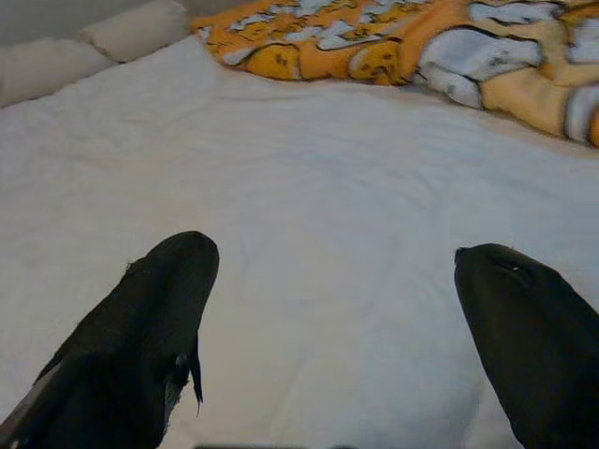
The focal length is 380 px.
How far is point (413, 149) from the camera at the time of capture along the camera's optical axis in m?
0.444

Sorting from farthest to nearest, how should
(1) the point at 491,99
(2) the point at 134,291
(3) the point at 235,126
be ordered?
(3) the point at 235,126, (1) the point at 491,99, (2) the point at 134,291

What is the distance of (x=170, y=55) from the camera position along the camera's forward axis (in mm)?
987

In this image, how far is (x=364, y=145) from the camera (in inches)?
18.67

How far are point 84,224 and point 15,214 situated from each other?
0.499 feet

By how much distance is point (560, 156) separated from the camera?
37.5 centimetres

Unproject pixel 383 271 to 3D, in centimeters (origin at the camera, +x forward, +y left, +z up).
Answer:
(32.8, -7.1, -3.8)

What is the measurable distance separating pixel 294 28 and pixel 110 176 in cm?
55.2

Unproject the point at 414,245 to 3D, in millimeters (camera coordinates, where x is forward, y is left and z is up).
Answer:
(341, -102, -16)

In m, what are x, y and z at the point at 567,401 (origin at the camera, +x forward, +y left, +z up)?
(0.062, -0.044, -0.028)

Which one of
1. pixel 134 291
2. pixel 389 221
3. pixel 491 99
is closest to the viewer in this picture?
pixel 134 291

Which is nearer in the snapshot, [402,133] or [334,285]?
[334,285]

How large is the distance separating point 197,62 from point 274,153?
523 mm

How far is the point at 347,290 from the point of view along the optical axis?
1.059ft

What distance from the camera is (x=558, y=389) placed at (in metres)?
0.064

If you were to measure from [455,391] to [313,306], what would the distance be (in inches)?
4.77

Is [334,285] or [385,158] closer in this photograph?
[334,285]

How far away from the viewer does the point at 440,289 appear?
0.305m

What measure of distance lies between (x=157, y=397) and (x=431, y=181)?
1.227ft

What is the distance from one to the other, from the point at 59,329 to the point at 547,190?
478mm

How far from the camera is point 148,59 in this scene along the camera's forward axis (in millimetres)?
1012

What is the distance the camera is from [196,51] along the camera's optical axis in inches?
37.58

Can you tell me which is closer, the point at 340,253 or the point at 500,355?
the point at 500,355
